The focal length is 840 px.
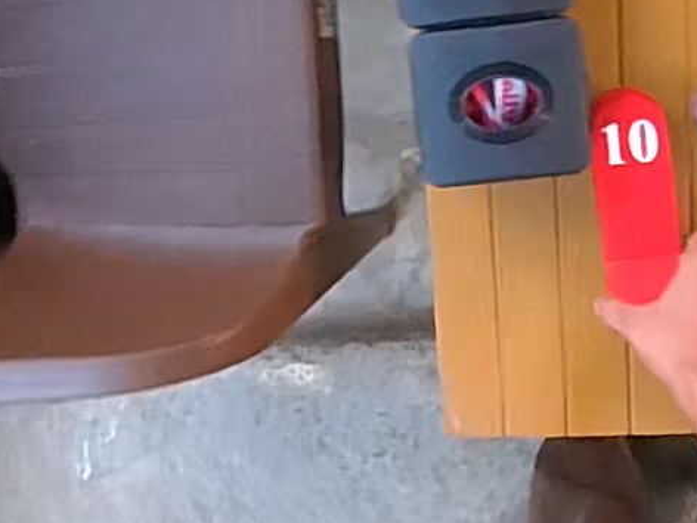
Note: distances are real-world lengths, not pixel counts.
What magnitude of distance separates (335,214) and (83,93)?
11.49 inches

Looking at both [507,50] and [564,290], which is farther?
[564,290]

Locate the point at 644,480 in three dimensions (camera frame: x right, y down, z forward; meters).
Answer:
(0.335, 0.249, 0.927)

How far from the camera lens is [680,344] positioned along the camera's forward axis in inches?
19.89

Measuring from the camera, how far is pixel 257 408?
3.951 ft

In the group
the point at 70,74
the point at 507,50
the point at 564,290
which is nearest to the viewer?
the point at 507,50

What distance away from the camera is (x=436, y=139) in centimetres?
61.3

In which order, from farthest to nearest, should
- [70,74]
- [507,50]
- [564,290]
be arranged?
[70,74] > [564,290] > [507,50]

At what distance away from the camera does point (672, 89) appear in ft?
2.136

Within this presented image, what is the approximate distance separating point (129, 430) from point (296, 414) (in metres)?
0.240

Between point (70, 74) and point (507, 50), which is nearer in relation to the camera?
point (507, 50)

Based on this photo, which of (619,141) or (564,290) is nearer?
(619,141)

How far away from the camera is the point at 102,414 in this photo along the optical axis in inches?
49.31

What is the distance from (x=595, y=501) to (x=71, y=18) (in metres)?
0.760

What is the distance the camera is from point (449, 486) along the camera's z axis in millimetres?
1202

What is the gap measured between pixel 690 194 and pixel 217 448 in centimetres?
79.5

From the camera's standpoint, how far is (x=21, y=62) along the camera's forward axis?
2.831 feet

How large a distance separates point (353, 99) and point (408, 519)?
0.592 m

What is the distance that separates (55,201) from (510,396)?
1.609 feet

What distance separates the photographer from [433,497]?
47.26 inches

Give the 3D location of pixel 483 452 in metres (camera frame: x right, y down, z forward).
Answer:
(0.188, 0.262, 1.155)

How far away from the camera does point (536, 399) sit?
2.411ft

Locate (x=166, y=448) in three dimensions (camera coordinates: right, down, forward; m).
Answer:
(-0.250, 0.261, 1.249)
